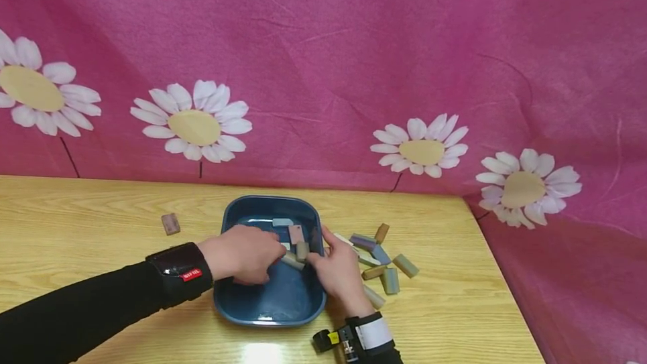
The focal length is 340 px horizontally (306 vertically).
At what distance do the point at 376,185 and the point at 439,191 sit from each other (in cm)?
13.6

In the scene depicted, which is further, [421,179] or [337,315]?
[421,179]

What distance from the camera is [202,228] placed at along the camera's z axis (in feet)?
1.94

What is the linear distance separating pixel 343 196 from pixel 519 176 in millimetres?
320

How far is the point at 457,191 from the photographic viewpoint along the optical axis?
2.439ft

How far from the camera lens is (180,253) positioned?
13.73 inches

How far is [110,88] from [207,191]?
0.27 meters

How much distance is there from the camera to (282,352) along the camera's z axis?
47.6 cm

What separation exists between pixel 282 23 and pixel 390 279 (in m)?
0.46

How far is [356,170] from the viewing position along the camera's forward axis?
689 millimetres

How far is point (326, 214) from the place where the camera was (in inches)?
26.74

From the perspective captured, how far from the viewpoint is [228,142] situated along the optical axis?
554mm

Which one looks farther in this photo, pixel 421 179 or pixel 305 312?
pixel 421 179

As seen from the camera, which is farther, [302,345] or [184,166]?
[184,166]

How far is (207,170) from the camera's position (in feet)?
2.03

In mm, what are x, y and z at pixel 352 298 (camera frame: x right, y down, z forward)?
(41, 179, 464)

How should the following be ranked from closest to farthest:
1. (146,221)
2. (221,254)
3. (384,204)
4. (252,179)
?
1. (221,254)
2. (146,221)
3. (252,179)
4. (384,204)

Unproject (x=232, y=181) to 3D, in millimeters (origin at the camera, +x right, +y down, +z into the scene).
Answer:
(-182, -1, 658)

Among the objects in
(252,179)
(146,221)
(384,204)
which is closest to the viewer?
(146,221)

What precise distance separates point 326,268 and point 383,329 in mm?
118

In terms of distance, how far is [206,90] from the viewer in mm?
471

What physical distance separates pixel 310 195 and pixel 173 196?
0.902 feet

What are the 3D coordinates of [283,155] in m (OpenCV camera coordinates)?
(-0.075, -0.055, 0.620)
